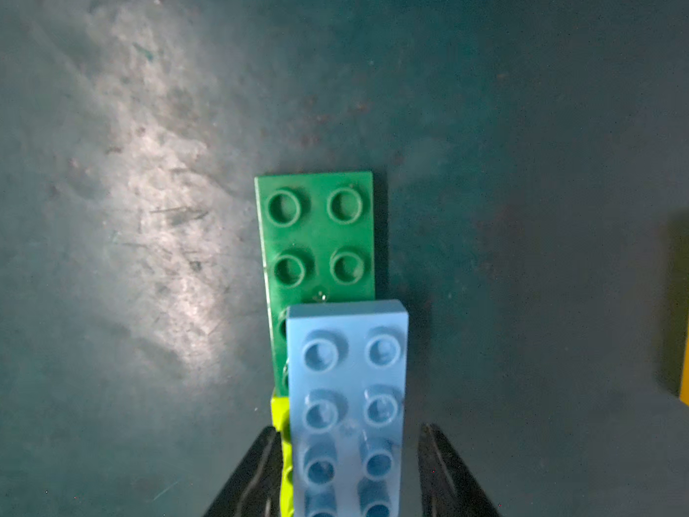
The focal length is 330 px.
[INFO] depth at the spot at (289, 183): 9.2 cm
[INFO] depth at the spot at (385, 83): 10.0 cm
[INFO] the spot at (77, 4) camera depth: 9.1 cm
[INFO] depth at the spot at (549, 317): 12.0 cm
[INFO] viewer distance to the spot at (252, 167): 10.3 cm
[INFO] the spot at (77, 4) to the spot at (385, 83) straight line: 8.8 cm
